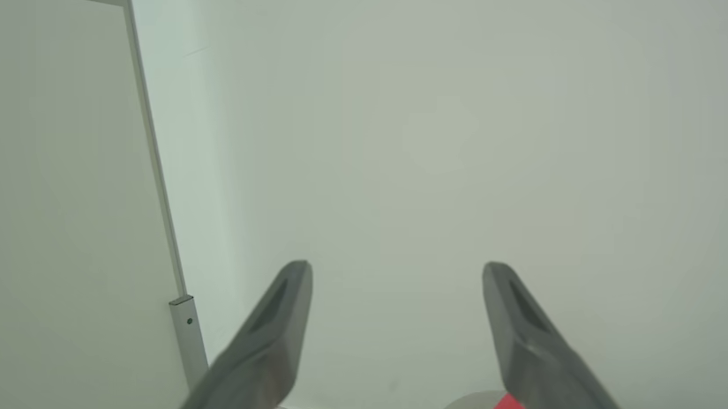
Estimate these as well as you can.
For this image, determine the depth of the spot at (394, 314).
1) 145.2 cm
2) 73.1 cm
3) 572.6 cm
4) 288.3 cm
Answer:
2)
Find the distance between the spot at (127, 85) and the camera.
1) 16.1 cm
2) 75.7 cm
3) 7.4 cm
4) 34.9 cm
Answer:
2)
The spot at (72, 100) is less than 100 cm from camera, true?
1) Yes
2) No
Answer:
1)
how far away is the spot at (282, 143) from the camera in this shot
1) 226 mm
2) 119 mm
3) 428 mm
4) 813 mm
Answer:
4)
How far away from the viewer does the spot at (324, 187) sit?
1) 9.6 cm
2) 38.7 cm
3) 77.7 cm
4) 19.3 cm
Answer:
3)
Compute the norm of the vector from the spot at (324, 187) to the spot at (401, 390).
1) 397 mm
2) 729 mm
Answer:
1)
